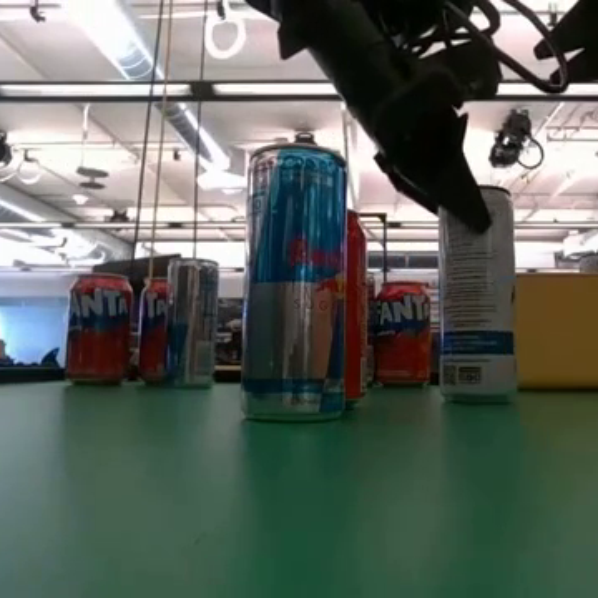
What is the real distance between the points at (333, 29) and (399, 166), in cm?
12.5
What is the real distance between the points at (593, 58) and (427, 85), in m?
0.248
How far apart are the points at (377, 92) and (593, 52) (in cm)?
22.9
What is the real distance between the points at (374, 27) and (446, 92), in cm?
11.3
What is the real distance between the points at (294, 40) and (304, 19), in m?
0.019
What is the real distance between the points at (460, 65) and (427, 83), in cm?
8.1
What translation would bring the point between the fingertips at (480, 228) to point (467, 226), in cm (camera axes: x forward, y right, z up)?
3.3, -0.4, 0.6
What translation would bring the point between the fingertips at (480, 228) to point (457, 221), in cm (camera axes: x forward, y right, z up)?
3.4, -1.2, 1.0
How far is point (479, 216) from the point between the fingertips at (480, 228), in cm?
3.9
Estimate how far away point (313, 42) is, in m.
0.410
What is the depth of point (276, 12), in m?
0.444
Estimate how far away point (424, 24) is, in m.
0.425
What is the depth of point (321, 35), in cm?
40.3
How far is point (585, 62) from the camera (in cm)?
49.1
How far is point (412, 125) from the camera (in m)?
0.331
